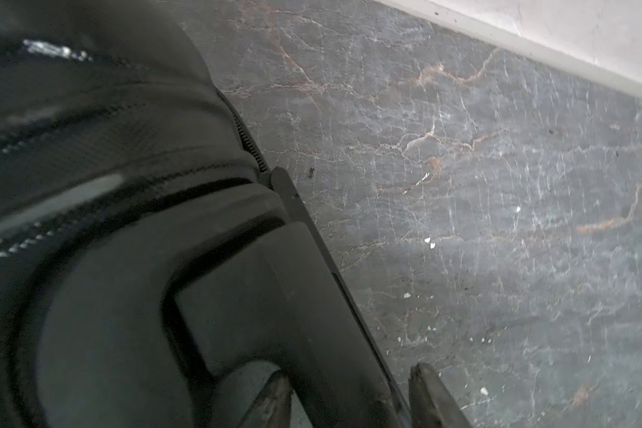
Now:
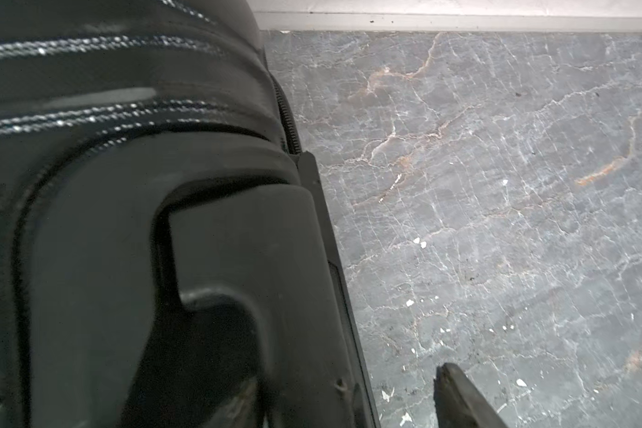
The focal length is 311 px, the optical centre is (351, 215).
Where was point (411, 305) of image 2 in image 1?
[407, 298]
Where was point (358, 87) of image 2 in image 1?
[410, 75]
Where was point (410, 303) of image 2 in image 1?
[407, 296]
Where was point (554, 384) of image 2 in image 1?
[511, 399]
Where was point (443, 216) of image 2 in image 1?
[456, 224]
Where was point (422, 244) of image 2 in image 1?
[431, 244]
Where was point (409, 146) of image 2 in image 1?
[442, 149]
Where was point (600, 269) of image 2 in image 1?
[575, 310]
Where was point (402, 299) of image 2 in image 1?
[400, 290]
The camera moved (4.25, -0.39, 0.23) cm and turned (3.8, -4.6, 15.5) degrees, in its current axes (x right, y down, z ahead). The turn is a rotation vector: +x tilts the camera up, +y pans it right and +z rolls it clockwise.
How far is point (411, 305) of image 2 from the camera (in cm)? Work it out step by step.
In image 1: (407, 298)
Lens distortion: small
Without the rotation = (407, 298) rotated by (-3.8, 4.6, -15.5) degrees = (458, 300)
Parallax in x = 458 - 411 = 47 px
Pixels from centre = 458 - 351 = 107 px
Depth = (focal length * move right - pixels from centre * move ahead) / parallax = (311 * 4.25 - 107 * 0.23) / 47 = (1321.75 - 24.61) / 47 = 1297.14 / 47 = 27.6 cm
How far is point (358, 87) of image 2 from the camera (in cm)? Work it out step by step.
In image 1: (410, 75)
Lens distortion: small, but non-square pixels can throw off triangulation
Estimated depth ~ 30.8 cm
